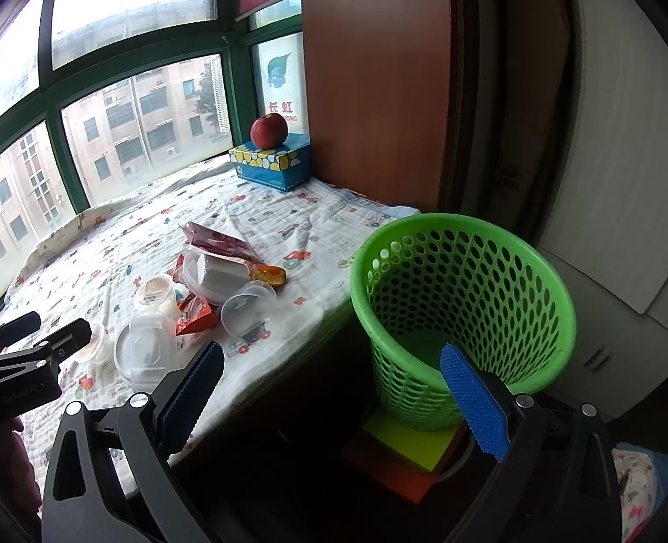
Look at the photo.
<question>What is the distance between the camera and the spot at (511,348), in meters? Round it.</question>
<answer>approximately 0.32m</answer>
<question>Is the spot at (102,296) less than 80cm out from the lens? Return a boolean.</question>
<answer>true</answer>
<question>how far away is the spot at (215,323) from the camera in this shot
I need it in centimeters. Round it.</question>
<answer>approximately 30cm</answer>
